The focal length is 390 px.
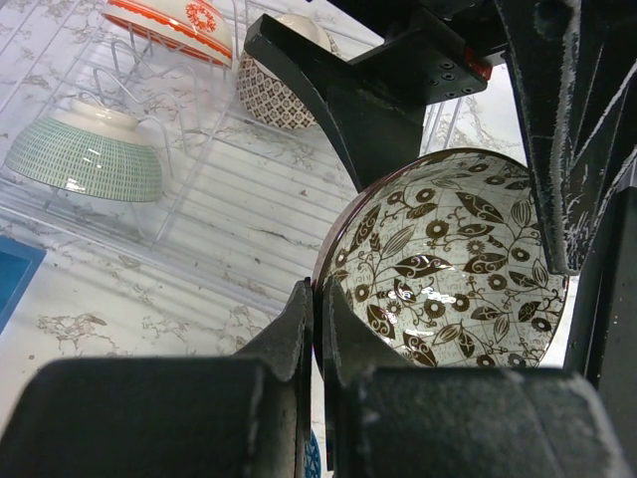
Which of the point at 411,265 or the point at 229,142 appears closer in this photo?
the point at 411,265

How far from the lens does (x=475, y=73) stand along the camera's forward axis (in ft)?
0.563

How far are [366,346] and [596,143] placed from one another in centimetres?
9.6

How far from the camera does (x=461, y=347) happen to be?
0.639ft

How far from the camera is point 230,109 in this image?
424 millimetres

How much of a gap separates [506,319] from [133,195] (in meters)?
0.268

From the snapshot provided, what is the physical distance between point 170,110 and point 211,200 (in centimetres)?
11.6

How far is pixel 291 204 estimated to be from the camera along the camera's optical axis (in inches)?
15.76

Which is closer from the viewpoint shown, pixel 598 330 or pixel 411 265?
pixel 411 265

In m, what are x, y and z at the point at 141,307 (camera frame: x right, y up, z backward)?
(-0.171, -0.063, -0.364)

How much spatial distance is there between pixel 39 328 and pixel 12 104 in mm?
242

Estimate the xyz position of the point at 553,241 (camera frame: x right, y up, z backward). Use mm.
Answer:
(74, 0, -124)

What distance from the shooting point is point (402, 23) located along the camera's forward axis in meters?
0.163

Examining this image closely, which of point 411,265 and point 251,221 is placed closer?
point 411,265

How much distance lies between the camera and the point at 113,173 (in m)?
0.283

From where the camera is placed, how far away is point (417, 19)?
0.154 metres

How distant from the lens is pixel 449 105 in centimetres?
44.4

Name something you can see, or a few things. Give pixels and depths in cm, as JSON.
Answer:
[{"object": "rack", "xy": [229, 209], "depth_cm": 39.5}]
